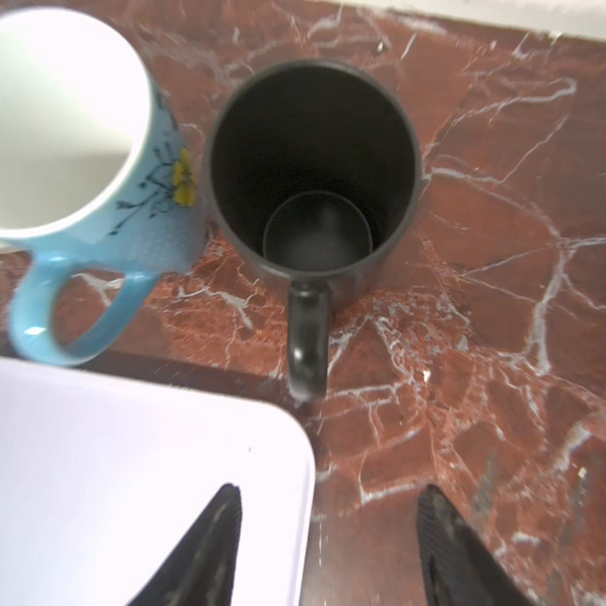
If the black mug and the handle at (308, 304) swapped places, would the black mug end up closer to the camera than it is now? yes
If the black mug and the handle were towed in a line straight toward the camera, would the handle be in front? yes
